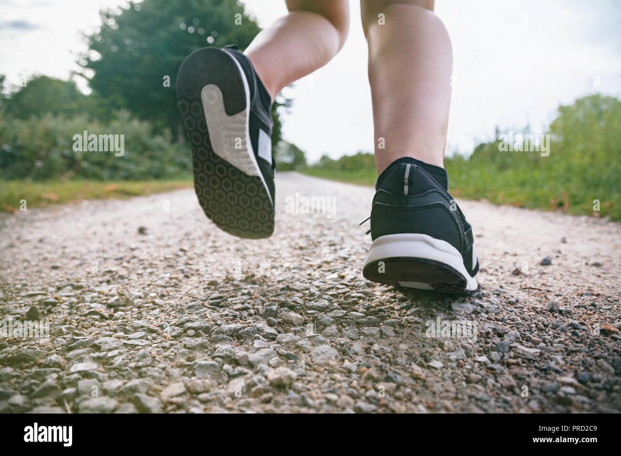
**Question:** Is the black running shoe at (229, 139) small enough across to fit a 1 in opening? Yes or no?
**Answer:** no

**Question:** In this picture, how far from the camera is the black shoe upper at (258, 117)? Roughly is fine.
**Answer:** 21 in, roughly.

